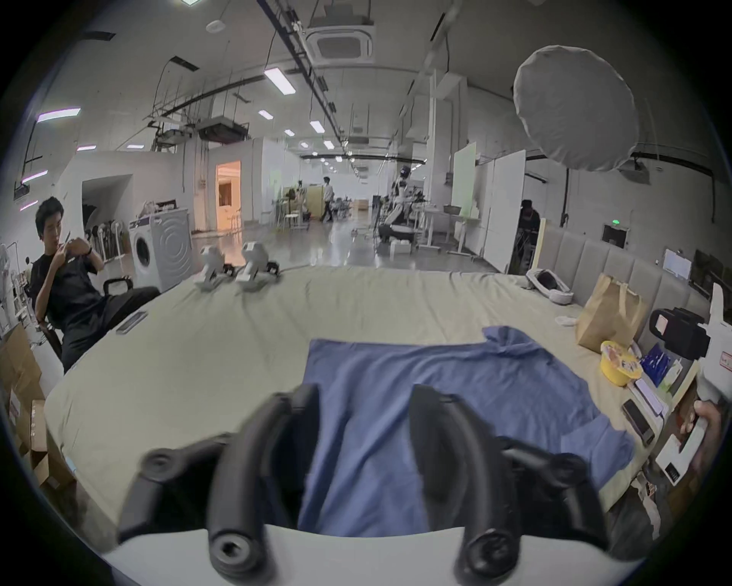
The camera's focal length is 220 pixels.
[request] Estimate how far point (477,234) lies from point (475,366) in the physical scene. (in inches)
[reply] Straight-line distance, point (475,366) to point (477,234): 153 inches.
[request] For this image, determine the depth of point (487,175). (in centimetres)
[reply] Point (487,175) sits 307 centimetres from the camera.
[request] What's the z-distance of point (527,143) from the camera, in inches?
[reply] Point (527,143) appears at a camera distance of 188 inches.
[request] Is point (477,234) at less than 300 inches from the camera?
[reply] Yes.
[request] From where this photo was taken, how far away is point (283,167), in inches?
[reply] The estimated depth of point (283,167) from the camera is 247 inches.
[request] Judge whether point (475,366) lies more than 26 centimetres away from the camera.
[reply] Yes.
